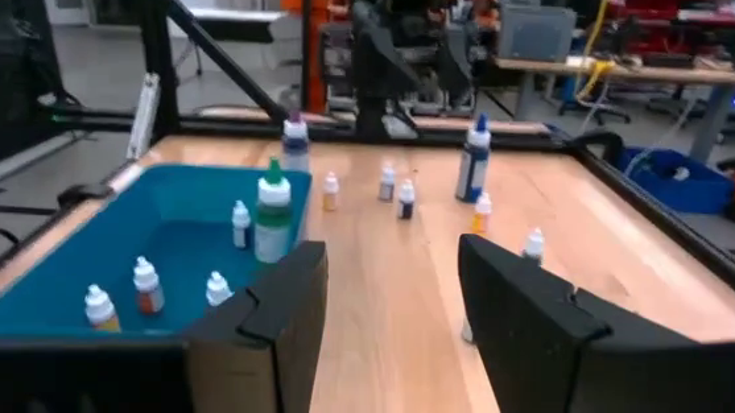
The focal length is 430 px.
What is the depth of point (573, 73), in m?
2.146
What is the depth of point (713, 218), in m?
2.313
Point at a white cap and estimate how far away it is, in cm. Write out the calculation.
Pixel: (100, 309)
Endpoints: (88, 287), (105, 320)
Span in the image = √((105 - 88)² + (320 - 287)²) = 37 px
True span ≈ 2.6 cm
Distance from the camera = focal length × true span / span in the image = 430 × 2.6 / 37 = 30.2 cm
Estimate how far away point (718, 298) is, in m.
0.408
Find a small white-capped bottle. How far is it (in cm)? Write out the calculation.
Pixel: (240, 219)
Endpoints: (242, 202), (242, 248)
Span in the image = 248 - 202 = 46 px
True span ≈ 4.8 cm
Distance from the camera = focal length × true span / span in the image = 430 × 4.8 / 46 = 44.9 cm
